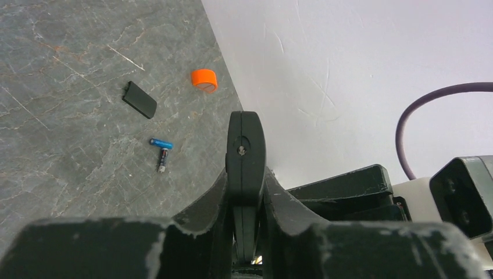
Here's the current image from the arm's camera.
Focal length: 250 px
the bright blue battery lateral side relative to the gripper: left
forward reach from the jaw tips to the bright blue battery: 17.0 cm
